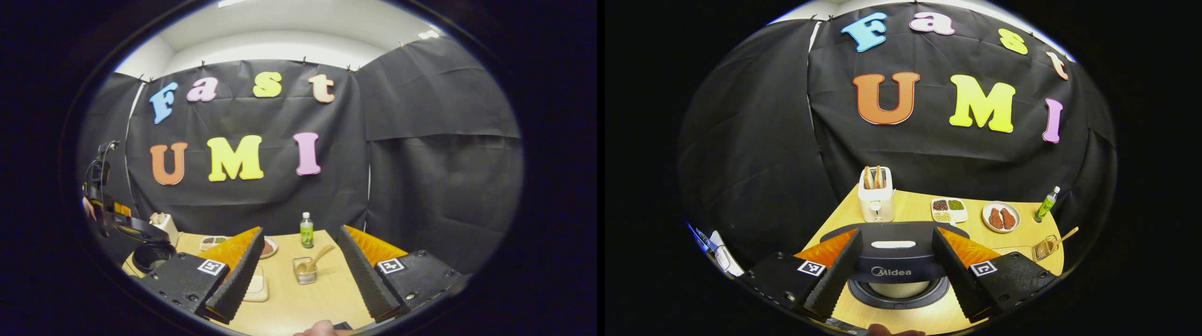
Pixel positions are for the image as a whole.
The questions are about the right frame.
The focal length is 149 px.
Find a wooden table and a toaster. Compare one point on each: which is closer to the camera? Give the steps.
Wooden table: at (917, 205), depth: about 63.1 cm
Toaster: at (875, 196), depth: about 45.2 cm
Comparison: 45.2 < 63.1
Closer to the camera: toaster
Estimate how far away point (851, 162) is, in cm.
82.2
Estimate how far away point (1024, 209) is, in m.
0.528
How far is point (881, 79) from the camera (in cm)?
58.3
